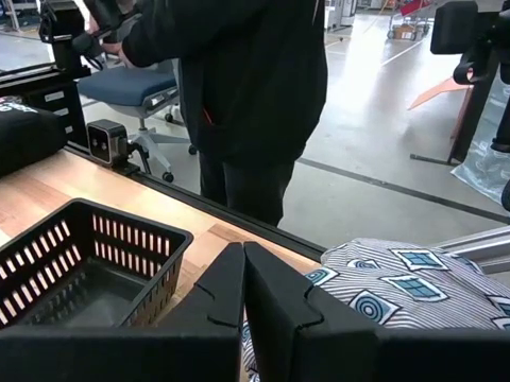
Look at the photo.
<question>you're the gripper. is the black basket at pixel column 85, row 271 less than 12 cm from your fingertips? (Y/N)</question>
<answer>N.</answer>
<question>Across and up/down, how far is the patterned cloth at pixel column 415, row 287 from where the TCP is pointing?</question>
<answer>Right 9.4 cm, then down 4.9 cm.</answer>
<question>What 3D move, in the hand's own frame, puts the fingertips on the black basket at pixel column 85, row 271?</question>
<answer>Left 11.3 cm, then down 9.8 cm, then forward 14.3 cm.</answer>
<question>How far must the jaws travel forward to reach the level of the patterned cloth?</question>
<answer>5.2 cm.</answer>
